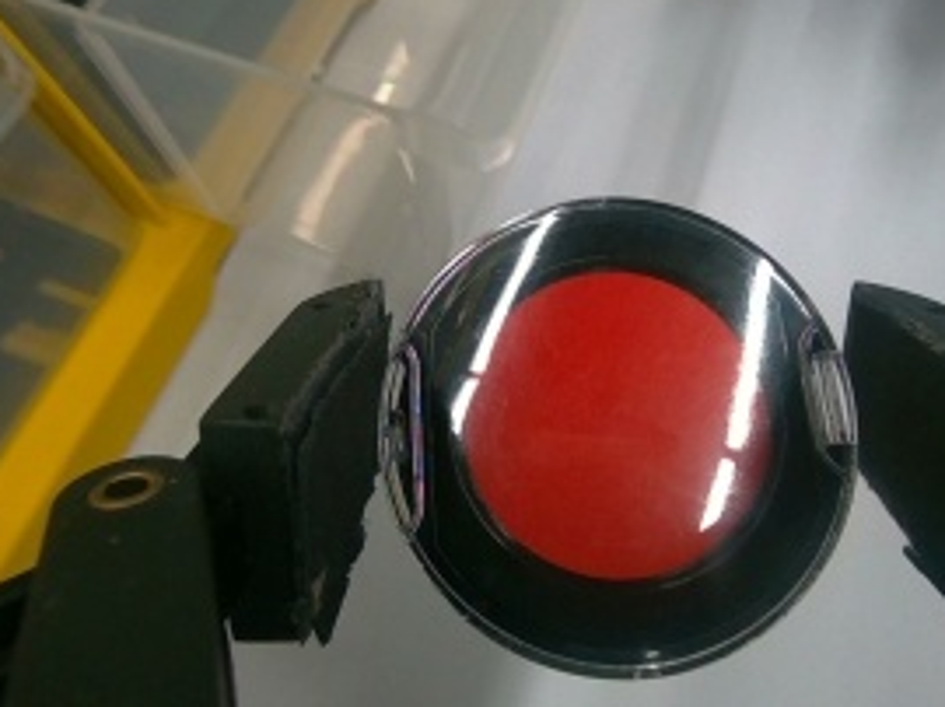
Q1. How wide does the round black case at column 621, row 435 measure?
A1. Approximately 5.2 centimetres.

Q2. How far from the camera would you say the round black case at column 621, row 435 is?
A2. Approximately 8.3 centimetres.

